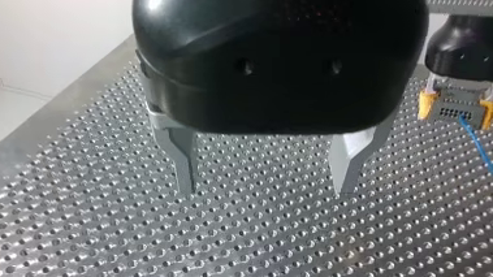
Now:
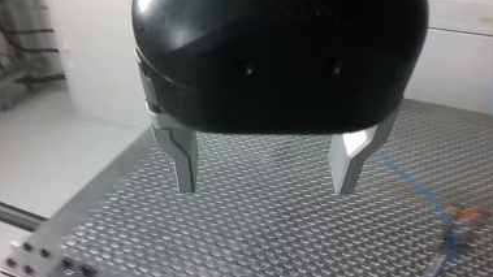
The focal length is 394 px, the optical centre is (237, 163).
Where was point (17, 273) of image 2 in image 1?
out of view
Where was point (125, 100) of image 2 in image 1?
[53, 67]
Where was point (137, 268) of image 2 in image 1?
out of view
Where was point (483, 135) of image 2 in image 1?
hidden
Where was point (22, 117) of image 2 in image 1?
out of view
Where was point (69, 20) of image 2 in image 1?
out of view
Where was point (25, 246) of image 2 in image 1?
out of view
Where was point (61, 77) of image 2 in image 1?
out of view
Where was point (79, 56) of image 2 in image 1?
out of view
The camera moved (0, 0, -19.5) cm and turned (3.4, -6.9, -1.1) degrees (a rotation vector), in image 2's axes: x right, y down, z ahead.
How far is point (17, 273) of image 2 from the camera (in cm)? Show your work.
Same point in image 1: out of view, so can't triangulate
Estimated depth ≈ 52.4 cm
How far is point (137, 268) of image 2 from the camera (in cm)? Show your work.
Same point in image 1: out of view, so can't triangulate
Estimated depth ≈ 53.5 cm
